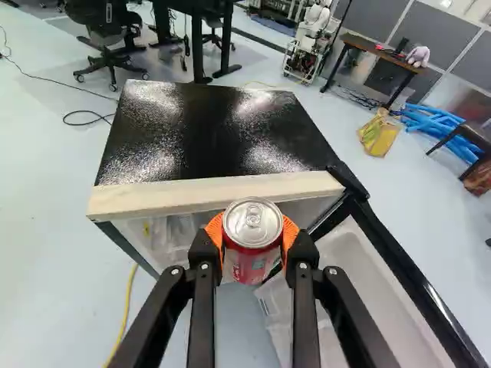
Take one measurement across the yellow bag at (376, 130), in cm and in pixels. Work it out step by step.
True size ≈ 36.1 cm
Edges: (368, 122), (391, 145)
Size in pixels = √((391 - 368)² + (145 - 122)²) = 33 px
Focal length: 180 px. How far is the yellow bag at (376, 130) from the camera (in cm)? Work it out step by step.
Depth = focal length × true size / size in pixels = 180 × 36.1 / 33 = 196.9 cm
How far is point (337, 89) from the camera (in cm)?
285.1
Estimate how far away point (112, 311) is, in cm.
76.8
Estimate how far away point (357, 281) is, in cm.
38.1
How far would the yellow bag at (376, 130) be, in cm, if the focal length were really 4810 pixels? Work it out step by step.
Depth = focal length × true size / size in pixels = 4810 × 36.1 / 33 = 5261.8 cm
